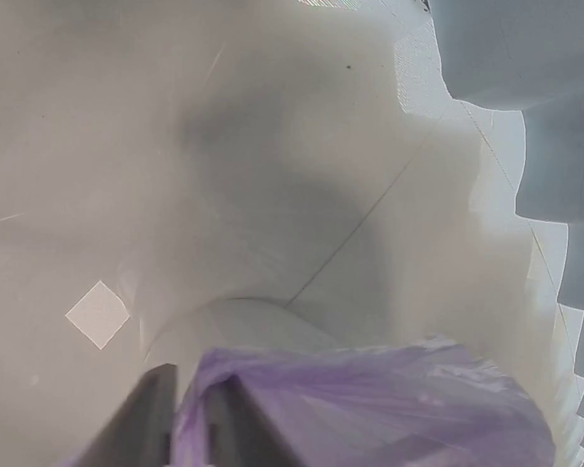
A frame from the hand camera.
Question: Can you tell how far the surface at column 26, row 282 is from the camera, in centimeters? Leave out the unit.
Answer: 23.2

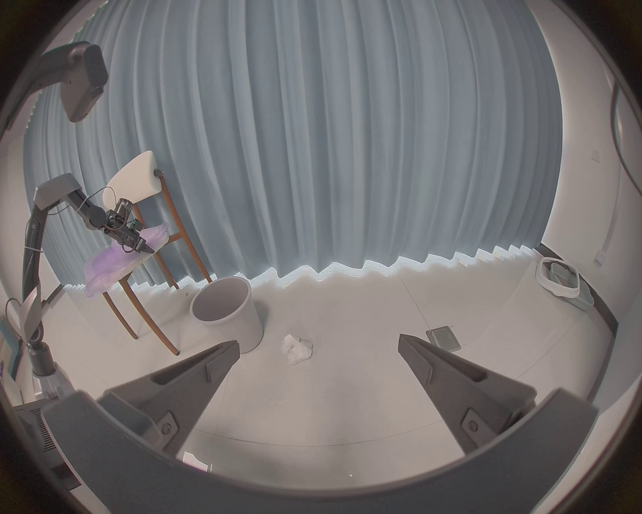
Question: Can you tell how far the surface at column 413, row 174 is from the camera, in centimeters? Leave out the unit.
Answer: 70.2

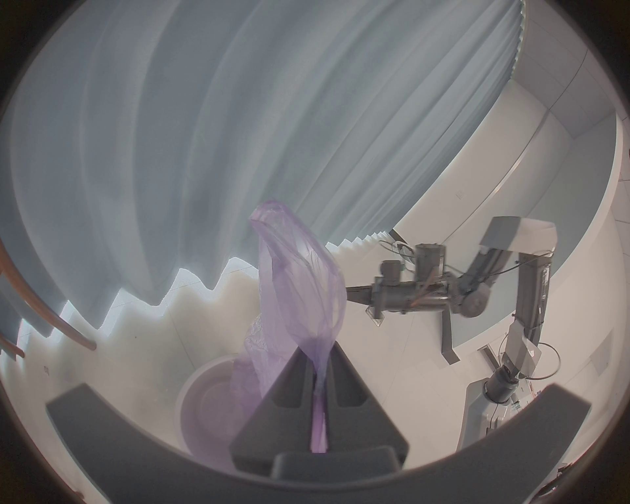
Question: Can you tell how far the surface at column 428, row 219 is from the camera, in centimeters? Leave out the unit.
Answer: 172.4

